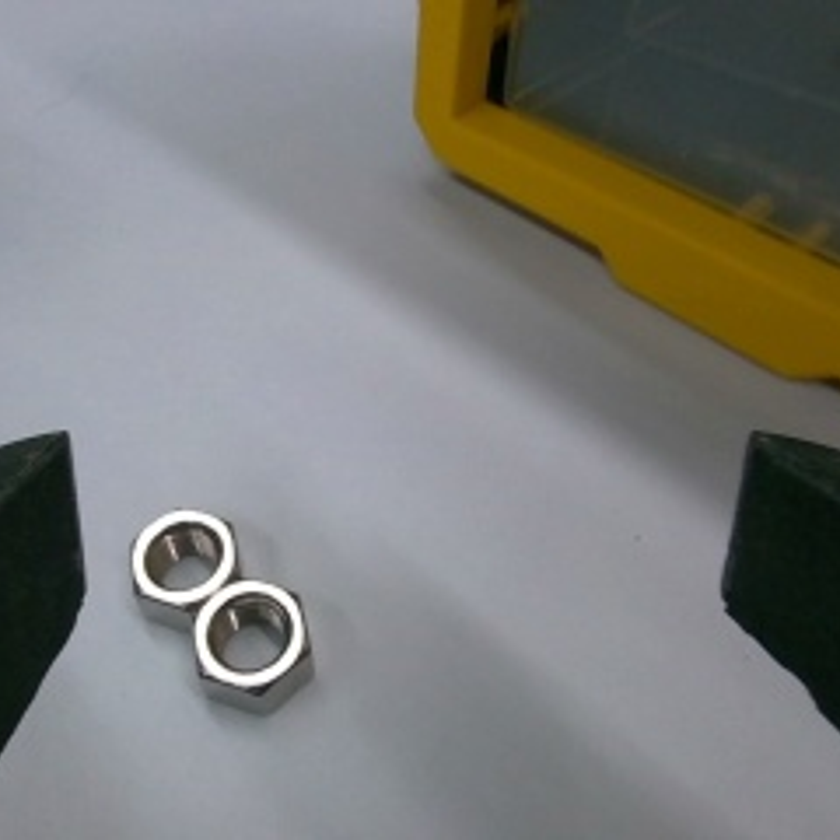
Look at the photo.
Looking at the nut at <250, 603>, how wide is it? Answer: Close to 20 mm.
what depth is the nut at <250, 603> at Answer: Roughly 143 mm from the viewpoint.
